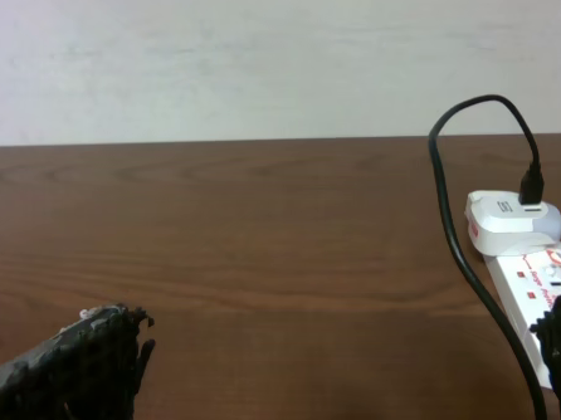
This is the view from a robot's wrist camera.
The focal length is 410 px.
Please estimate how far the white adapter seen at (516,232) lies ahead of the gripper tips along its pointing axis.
21.6 centimetres more.
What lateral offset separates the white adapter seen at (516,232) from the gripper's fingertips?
14.8 centimetres to the right, more or less.
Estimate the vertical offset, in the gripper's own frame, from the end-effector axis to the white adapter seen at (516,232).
It's 9.5 centimetres down.
